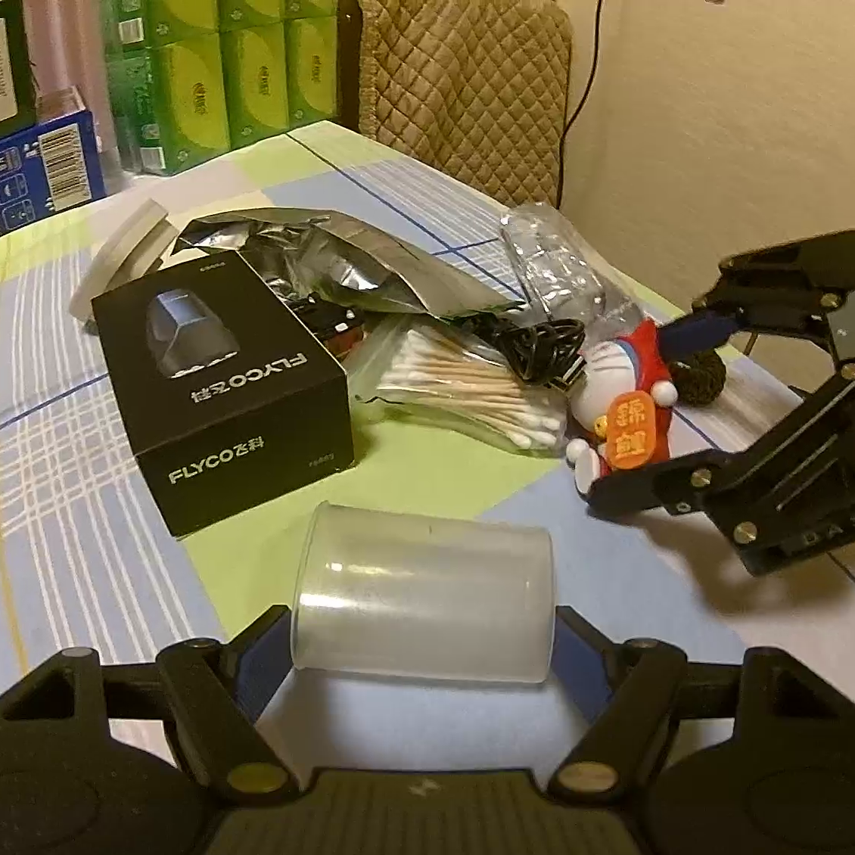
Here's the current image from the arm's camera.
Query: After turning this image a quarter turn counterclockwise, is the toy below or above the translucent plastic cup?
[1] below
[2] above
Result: [2] above
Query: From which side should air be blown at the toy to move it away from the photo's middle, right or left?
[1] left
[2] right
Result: [1] left
